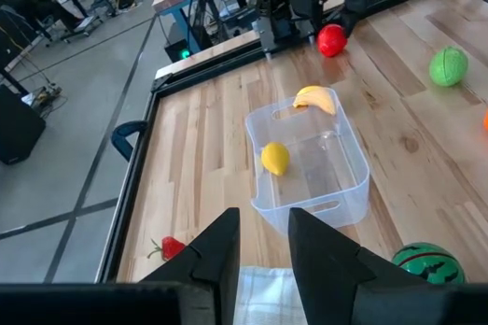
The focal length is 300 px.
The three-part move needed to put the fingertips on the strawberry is 120 mm left, 210 mm down and 293 mm forward.
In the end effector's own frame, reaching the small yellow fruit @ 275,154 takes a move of 41 mm right, 82 mm down and 356 mm forward.
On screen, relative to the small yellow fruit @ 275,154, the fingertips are lower.
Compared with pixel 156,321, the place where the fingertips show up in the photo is higher.
